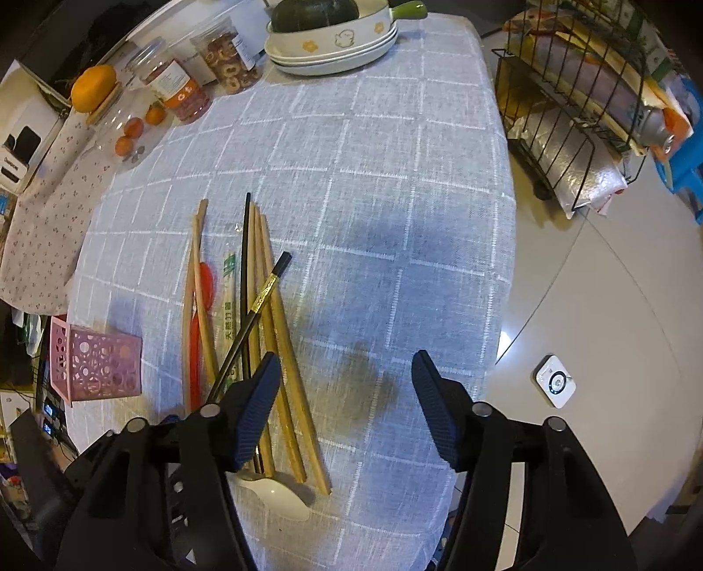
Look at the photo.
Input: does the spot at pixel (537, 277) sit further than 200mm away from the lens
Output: yes
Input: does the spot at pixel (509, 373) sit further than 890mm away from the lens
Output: no
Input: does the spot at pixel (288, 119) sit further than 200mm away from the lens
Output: yes
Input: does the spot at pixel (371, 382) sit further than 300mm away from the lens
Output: no
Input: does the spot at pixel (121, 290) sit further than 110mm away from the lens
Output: yes
